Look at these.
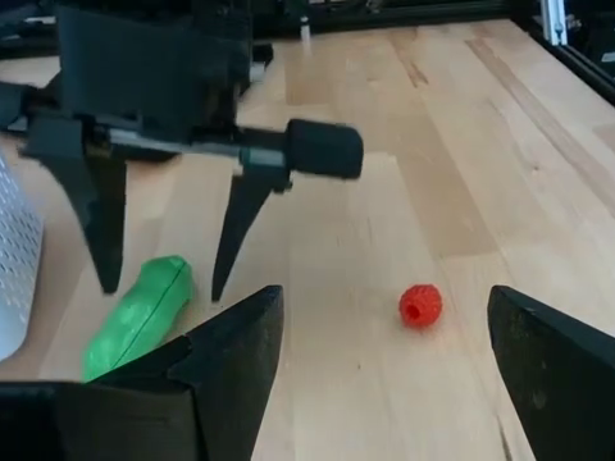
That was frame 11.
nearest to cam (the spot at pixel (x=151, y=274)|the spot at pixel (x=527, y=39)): spot at pixel (x=151, y=274)
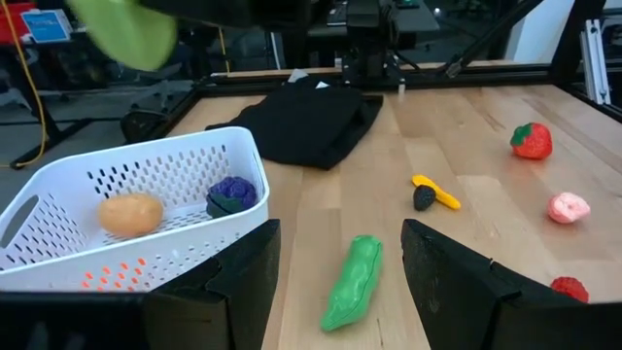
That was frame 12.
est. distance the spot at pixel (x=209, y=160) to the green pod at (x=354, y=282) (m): 0.203
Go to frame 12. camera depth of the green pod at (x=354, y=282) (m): 0.232
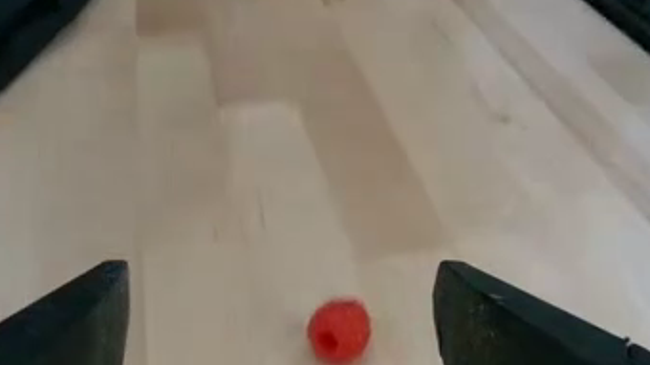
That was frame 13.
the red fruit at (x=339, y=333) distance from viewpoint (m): 0.235
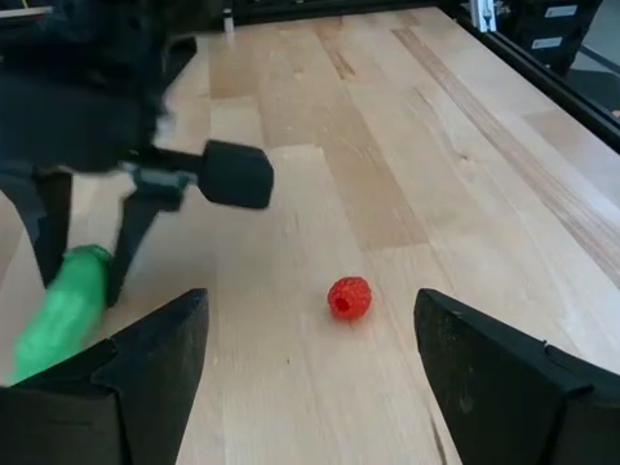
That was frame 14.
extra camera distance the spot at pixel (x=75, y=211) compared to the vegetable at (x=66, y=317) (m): 0.096
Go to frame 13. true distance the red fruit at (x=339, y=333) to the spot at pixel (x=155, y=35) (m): 0.280
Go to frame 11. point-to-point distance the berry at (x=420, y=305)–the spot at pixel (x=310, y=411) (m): 0.080
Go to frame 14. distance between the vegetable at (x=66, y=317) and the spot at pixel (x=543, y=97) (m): 0.449
